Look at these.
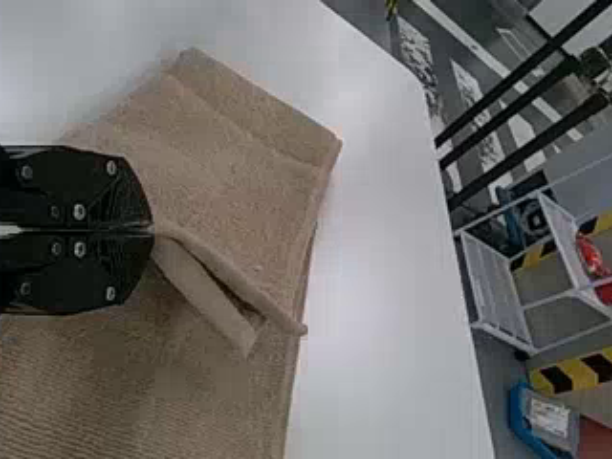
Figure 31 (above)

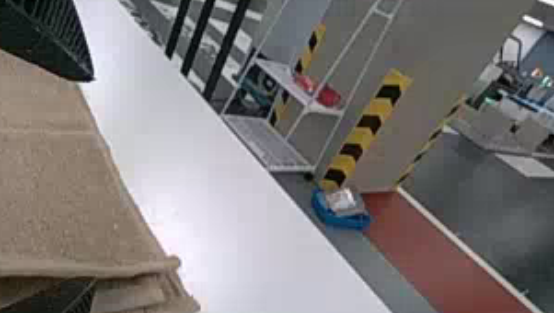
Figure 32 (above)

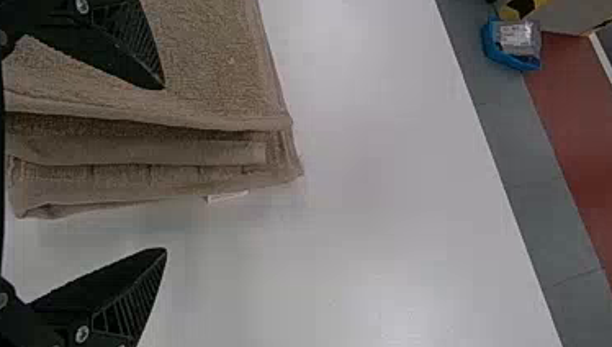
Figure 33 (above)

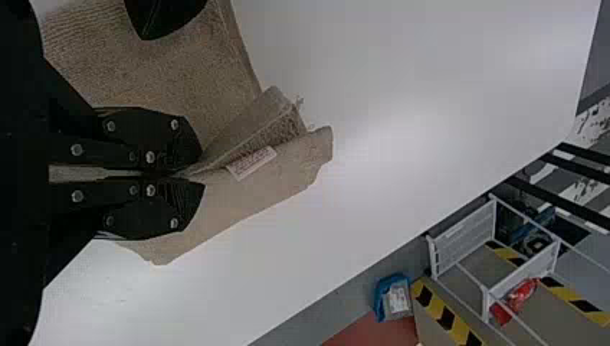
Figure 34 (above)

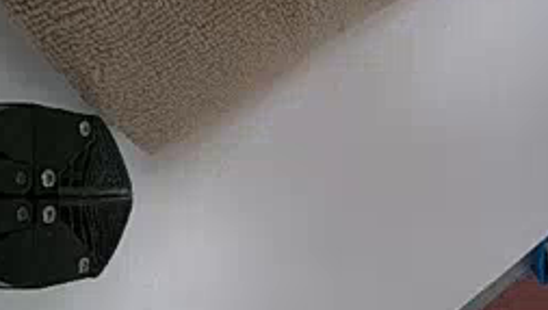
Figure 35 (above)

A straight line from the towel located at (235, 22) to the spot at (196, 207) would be 0.107m long.
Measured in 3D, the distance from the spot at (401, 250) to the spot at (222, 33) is 0.209m.
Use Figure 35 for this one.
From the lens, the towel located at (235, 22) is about 0.177m away.
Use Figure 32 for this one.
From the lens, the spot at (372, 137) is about 2.286m away.
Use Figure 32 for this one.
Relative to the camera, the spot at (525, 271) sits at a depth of 2.829m.
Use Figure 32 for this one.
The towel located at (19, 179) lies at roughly 0.298m from the camera.
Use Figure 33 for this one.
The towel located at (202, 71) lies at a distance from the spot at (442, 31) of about 0.269m.
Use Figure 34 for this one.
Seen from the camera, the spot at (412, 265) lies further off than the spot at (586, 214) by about 0.407m.
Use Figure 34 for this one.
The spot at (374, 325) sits 2.183m from the camera.
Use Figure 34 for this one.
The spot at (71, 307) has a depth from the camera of 0.325m.
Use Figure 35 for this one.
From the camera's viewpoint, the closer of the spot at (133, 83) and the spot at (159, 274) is the spot at (133, 83).
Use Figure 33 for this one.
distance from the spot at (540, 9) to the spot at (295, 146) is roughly 2.203m
